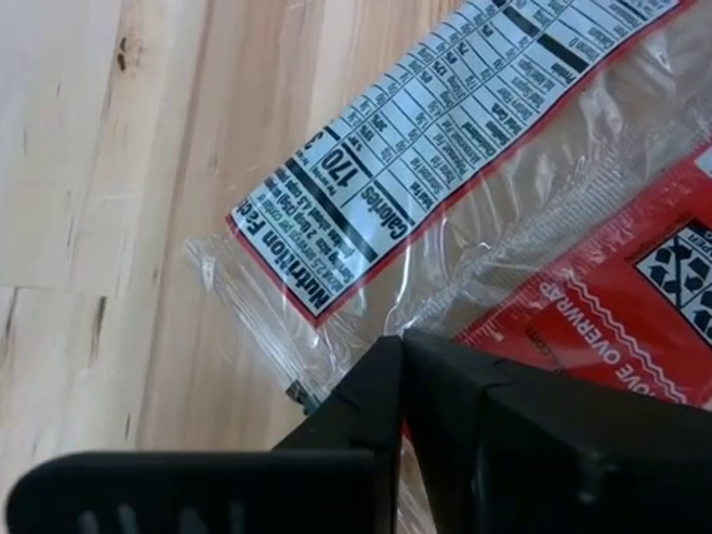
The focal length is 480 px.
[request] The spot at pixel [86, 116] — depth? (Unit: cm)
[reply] Roughly 13.4 cm
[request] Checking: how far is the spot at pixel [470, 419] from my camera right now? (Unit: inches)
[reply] Roughly 2.6 in
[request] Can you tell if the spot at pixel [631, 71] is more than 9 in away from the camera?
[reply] No
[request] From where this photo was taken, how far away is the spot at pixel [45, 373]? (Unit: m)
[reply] Roughly 0.120 m
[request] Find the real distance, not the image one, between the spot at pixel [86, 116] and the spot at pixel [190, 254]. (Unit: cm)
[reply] Roughly 5.3 cm
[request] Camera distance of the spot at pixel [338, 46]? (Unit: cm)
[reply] Roughly 12.7 cm
